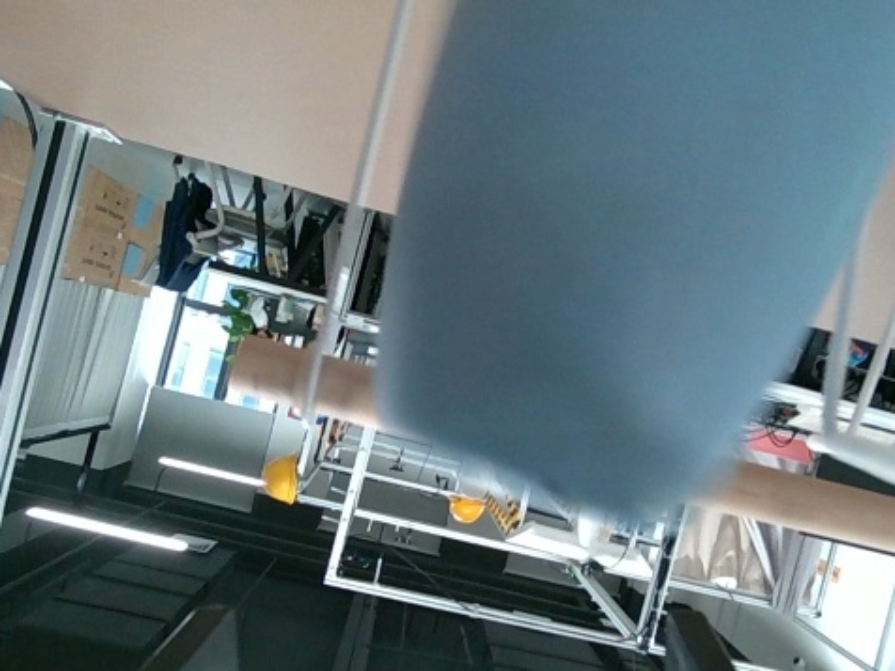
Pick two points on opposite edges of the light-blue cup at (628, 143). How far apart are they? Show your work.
Actual span ≈ 7.5 cm
Edge pixels: (441, 59), (851, 243)
Apparent span = √((851 − 441)² + (243 − 59)²) = 449 px
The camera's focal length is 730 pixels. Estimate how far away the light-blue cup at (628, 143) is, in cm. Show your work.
Distance from the camera = focal length × actual span ÷ apparent span = 730 × 7.5 ÷ 449 = 12.2 cm
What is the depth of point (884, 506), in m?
0.179
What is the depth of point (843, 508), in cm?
17.7
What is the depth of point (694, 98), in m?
0.116
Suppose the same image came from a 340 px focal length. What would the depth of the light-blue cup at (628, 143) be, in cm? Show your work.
Distance from the camera = focal length × actual span ÷ apparent span = 340 × 7.5 ÷ 449 = 5.7 cm
